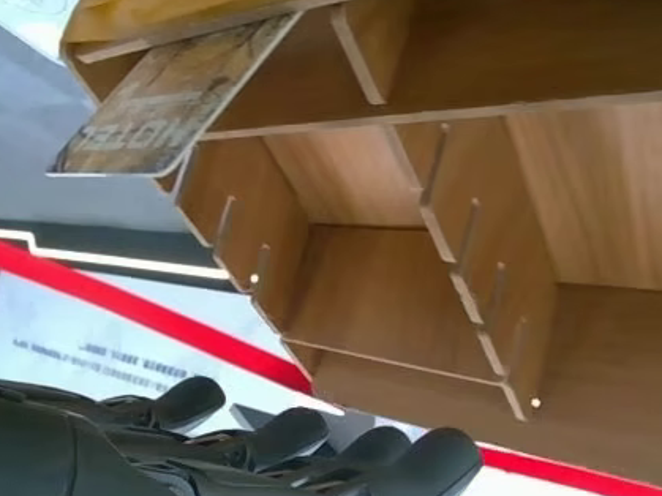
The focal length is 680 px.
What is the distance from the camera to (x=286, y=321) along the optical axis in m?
0.276

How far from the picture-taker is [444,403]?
250 mm

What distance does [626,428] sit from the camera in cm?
21.3

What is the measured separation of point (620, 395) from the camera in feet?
0.717

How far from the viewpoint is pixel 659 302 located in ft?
0.731

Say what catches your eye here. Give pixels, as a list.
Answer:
- wooden tray (637, 201)

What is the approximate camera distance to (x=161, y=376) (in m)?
3.712

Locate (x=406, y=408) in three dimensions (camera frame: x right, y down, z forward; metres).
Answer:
(0.028, 0.061, 0.258)

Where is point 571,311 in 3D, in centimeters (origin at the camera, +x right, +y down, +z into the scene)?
(8.2, 2.2, 23.8)

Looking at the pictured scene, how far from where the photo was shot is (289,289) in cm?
27.9

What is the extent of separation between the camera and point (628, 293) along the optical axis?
0.230m
